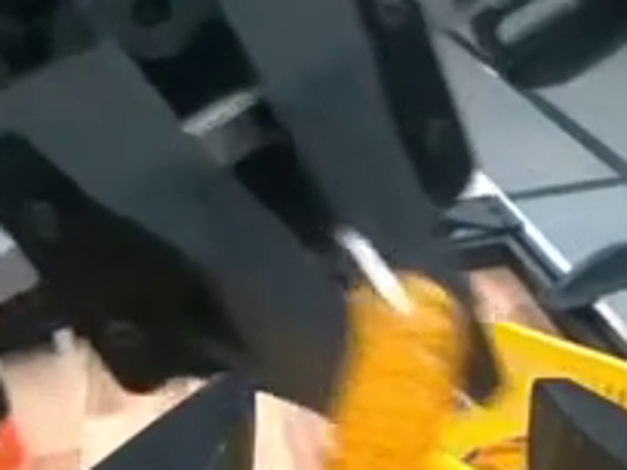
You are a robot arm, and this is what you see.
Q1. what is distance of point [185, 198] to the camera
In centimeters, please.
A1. It's about 13.6 cm away.

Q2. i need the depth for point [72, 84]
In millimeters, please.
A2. Point [72, 84] sits about 146 mm away.

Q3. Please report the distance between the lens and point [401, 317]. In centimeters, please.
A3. It's roughly 10.5 cm from the lens.

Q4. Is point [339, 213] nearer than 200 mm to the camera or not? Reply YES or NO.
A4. YES.

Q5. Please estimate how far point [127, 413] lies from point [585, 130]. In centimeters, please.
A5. About 297.0 cm.

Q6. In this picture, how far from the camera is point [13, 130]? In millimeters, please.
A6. Somewhere near 143 mm.

